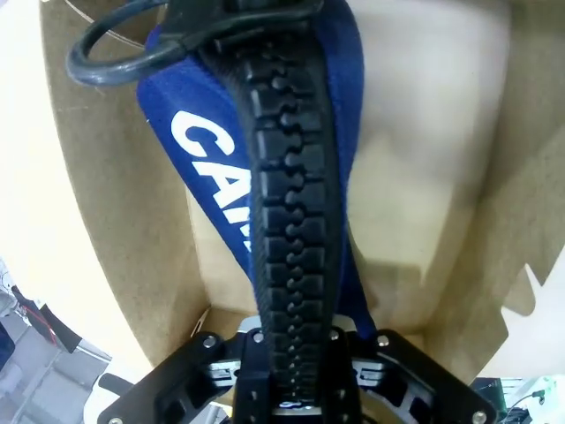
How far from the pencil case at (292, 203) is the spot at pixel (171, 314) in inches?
6.5 in.
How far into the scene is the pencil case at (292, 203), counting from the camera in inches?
2.4 in.
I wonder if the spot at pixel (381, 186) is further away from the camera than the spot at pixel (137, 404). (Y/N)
Y.
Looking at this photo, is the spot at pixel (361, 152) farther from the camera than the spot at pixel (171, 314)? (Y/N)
N.
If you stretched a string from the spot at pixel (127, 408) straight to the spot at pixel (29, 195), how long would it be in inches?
4.8 in.
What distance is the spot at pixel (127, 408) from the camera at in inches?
2.9 in.
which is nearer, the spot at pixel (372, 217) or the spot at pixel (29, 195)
The spot at pixel (29, 195).
